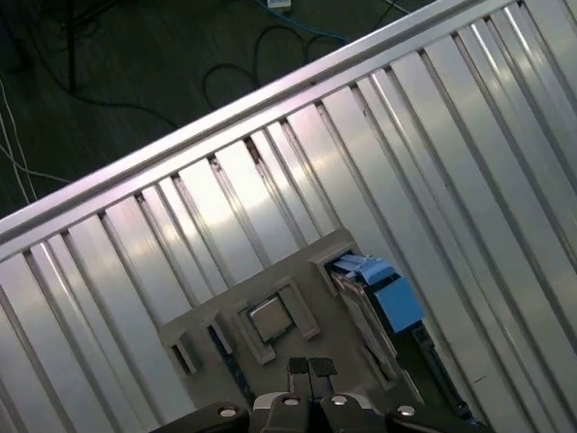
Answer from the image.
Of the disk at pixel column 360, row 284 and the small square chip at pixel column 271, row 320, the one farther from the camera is the small square chip.
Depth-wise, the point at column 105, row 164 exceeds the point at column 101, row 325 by 84.5 centimetres.
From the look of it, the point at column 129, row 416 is 36.1 centimetres from the camera.
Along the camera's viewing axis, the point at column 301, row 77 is 38.9 centimetres out.
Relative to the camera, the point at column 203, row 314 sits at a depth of 36.2 centimetres.
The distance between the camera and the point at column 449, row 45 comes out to 40.0 centimetres.
